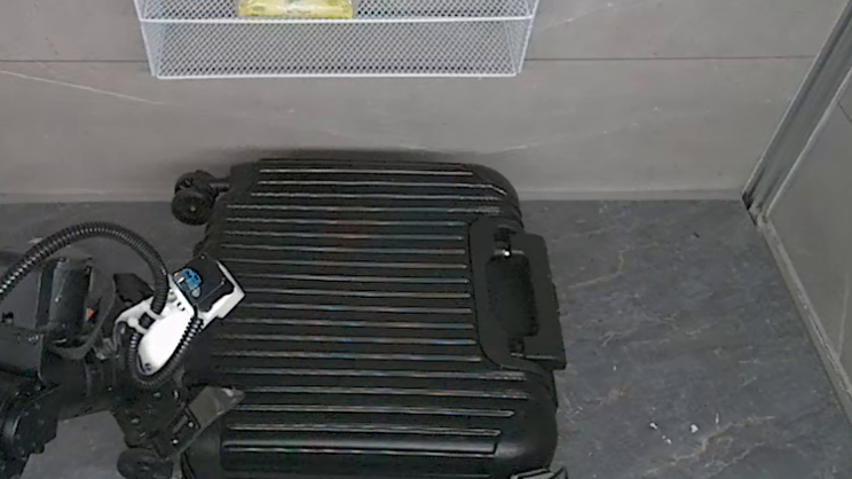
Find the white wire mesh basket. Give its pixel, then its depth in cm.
(255, 1), 88.1 cm
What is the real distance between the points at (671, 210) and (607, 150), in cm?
13.9
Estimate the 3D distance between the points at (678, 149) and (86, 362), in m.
0.952
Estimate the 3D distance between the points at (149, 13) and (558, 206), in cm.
65.1
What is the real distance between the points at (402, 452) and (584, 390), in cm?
38.1
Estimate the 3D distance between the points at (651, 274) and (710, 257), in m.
0.096
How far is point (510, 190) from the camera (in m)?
0.968
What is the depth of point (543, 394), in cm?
79.7
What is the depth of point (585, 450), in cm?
97.9
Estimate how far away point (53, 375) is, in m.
0.550
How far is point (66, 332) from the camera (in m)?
0.544
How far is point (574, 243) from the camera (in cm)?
118.2
